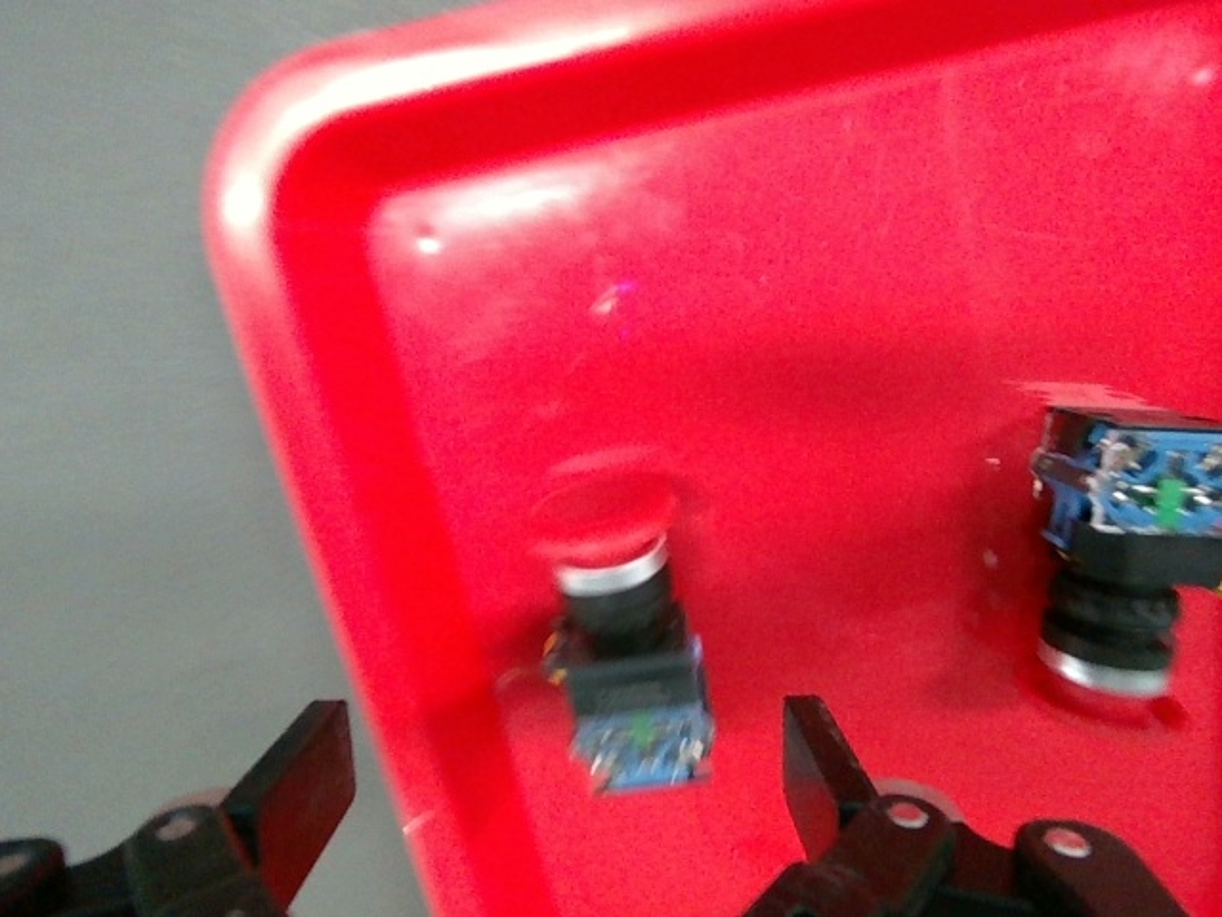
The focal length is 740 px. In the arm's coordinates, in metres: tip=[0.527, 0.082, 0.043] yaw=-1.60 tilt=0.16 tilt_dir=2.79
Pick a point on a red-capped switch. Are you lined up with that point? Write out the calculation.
Red-capped switch: pixel (621, 660)
Going straight down, the gripper lands at: (579, 698)
Offset right in the picture ≈ 0.011 m
Offset up in the picture ≈ 0.010 m
Picture right, in the arm's axes = (cos(yaw), sin(yaw)) = (cos(-1.60), sin(-1.60)) = (-0.029, -1.000)
Picture up, in the arm's axes = (-sin(yaw), cos(yaw)) = (1.000, -0.029)
Move = offset right × picture right + offset up × picture up = 0.011 × (-0.029, -1.000) + 0.010 × (1.000, -0.029) = (0.010, -0.011) m
New position = tip + move = (0.527, 0.082) + (0.010, -0.011) = (0.537, 0.071) m
Length of the move = √(0.010² + (-0.011)²) = 0.015 m
Lined up (within 0.02 m)? 0.015 < 0.02, so yes
